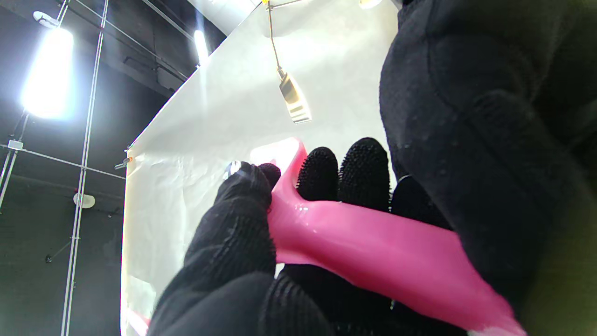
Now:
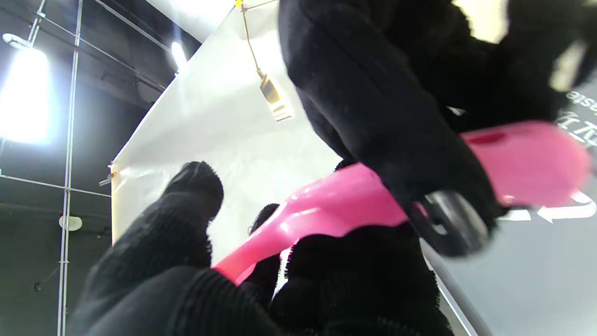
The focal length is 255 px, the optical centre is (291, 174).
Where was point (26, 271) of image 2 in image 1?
[39, 243]
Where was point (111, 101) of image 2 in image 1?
[131, 84]
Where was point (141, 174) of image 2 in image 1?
[155, 161]
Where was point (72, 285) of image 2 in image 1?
[81, 261]
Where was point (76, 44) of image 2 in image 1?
[102, 25]
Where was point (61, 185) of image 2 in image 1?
[78, 163]
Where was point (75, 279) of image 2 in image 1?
[84, 255]
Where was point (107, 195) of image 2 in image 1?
[121, 177]
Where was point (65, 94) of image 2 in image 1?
[87, 75]
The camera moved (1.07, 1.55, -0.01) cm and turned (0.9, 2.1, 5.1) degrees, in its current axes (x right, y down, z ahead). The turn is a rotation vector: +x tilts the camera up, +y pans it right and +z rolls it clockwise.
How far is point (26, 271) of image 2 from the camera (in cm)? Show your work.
Match in image 1: (39, 243)
Lens distortion: too large to triangulate
Depth by eye ≈ 192.1 cm
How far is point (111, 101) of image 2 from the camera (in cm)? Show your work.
Match in image 1: (131, 84)
Lens distortion: small
Corrected for the turn = (131, 84) rotated by (-0.9, -2.1, -5.1) degrees = (111, 102)
Disparity in y = 102 - 101 = 1 px, too small to triangulate
Depth by eye ≈ 354.0 cm
